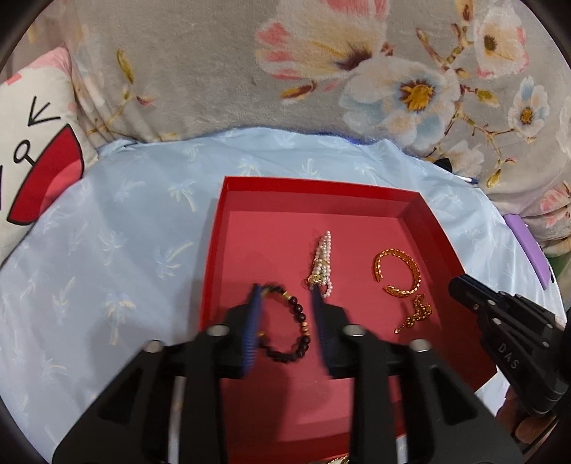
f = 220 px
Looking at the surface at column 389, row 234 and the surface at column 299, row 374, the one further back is the surface at column 389, row 234.
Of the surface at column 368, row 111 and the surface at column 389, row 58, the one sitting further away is the surface at column 368, row 111.
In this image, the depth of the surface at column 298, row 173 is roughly 281 mm.
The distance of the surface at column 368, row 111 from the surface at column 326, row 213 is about 207 mm.
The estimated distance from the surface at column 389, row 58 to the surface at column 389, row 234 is 261 mm.
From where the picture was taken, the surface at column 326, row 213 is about 261 mm away.
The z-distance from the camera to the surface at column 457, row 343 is 157 mm.
